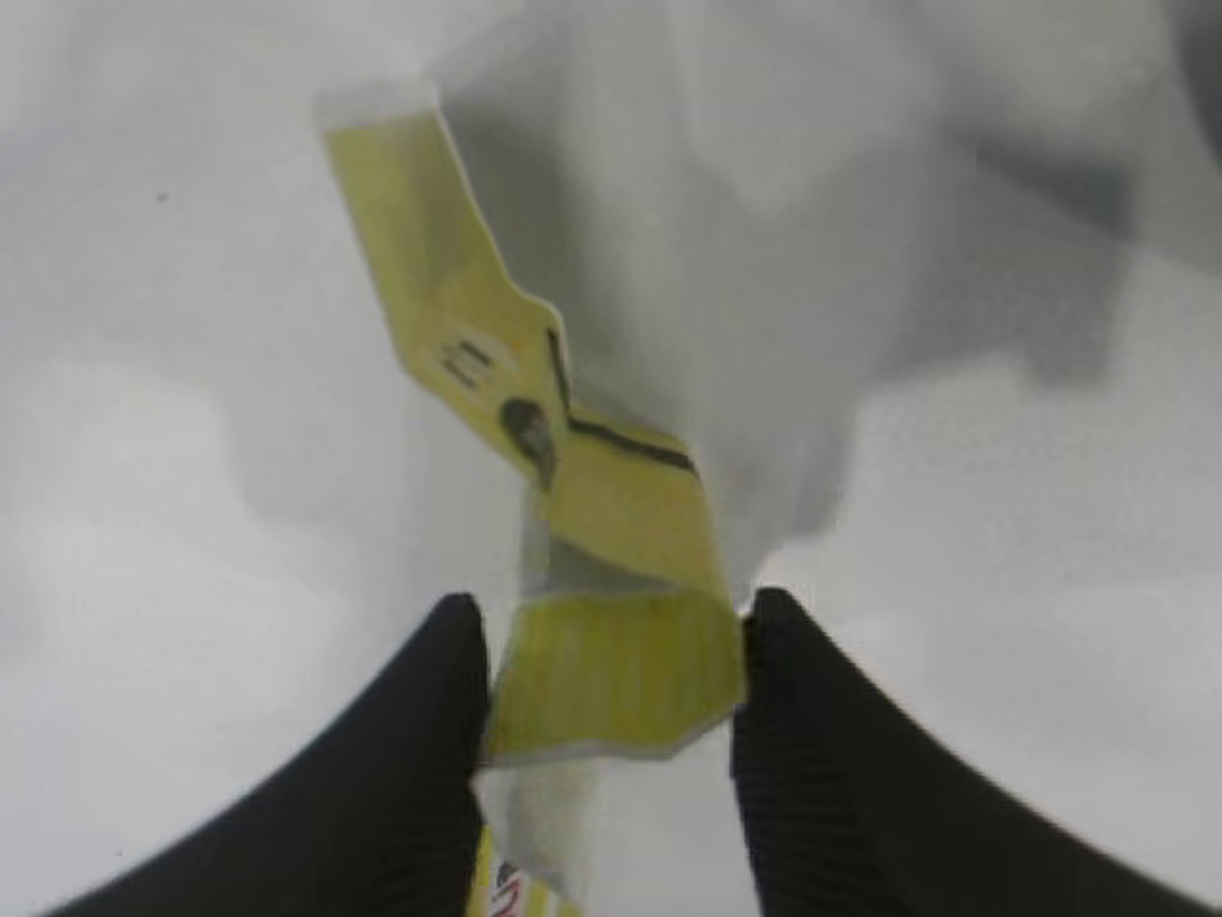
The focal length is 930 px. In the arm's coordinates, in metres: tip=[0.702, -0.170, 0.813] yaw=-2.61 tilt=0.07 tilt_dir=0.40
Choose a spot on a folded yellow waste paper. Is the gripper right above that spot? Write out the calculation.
Folded yellow waste paper: pixel (571, 516)
Where the gripper would land: (606, 619)
Offset right in the image ≈ -0.004 m
Offset up in the image ≈ 0.015 m
Image right, in the arm's axes = (cos(yaw), sin(yaw)) = (cos(-2.61), sin(-2.61)) = (-0.862, -0.507)
Image up, in the arm's axes = (-sin(yaw), cos(yaw)) = (0.507, -0.862)
Move = offset right × image right + offset up × image up = -0.004 × (-0.862, -0.507) + 0.015 × (0.507, -0.862) = (0.011, -0.011) m
New position = tip + move = (0.702, -0.170) + (0.011, -0.011) = (0.713, -0.181) m
Distance to move = √(0.011² + (-0.011)²) = 0.016 m
Lined up (within 0.02 m)? 0.016 < 0.02, so yes
